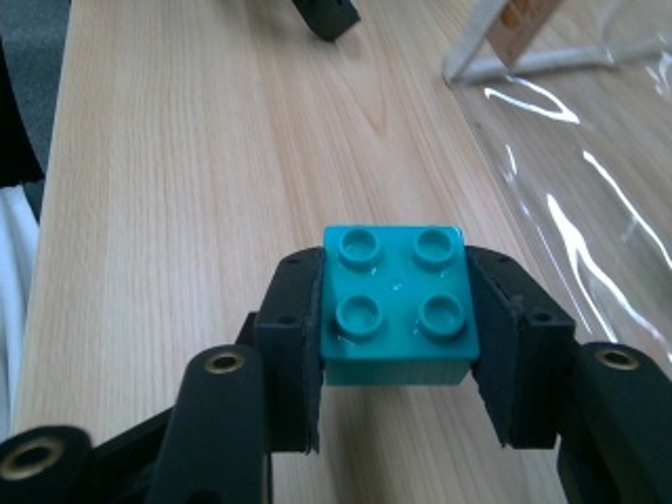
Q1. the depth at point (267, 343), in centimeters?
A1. Approx. 7.1 cm.

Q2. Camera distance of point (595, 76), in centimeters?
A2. Approx. 19.9 cm.

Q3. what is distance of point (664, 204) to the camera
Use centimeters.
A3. Approx. 16.1 cm.

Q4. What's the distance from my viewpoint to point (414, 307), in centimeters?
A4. Approx. 9.1 cm.

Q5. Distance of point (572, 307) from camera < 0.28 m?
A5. Yep.

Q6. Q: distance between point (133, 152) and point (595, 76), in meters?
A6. Approx. 0.199 m.

